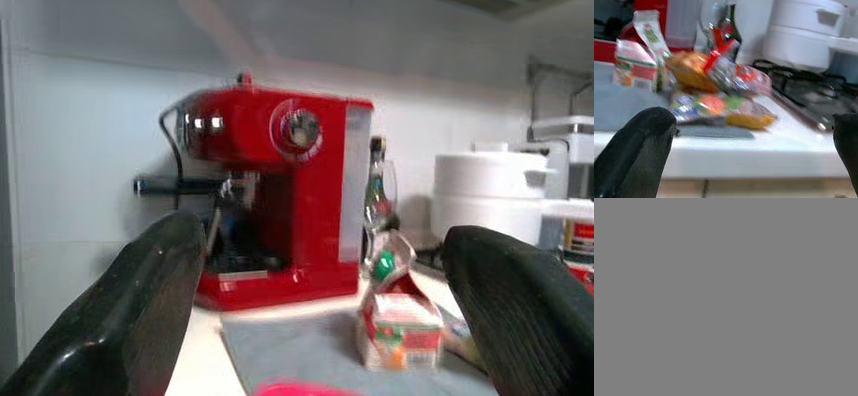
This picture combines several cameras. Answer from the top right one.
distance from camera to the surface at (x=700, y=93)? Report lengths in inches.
11.4
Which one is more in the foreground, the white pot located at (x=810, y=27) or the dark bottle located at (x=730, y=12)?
white pot
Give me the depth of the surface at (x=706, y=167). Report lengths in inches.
9.7
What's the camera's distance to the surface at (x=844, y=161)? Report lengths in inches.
3.7
